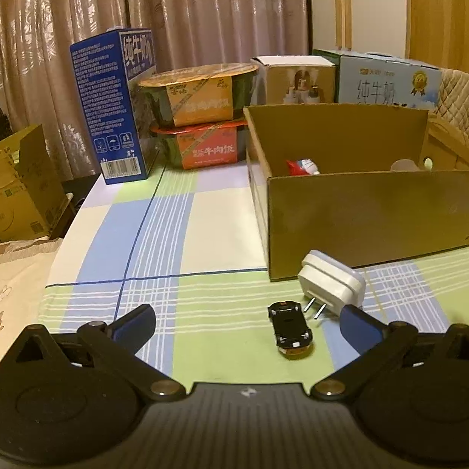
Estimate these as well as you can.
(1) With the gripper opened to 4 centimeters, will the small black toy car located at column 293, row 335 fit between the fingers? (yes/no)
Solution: Yes
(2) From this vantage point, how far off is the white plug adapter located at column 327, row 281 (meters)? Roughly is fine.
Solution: 0.24 meters
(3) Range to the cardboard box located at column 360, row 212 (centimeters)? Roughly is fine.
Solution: 25 centimeters
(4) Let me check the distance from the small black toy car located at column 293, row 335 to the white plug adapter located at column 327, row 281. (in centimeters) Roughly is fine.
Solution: 6 centimeters
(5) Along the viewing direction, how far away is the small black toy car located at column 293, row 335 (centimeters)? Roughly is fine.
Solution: 23 centimeters
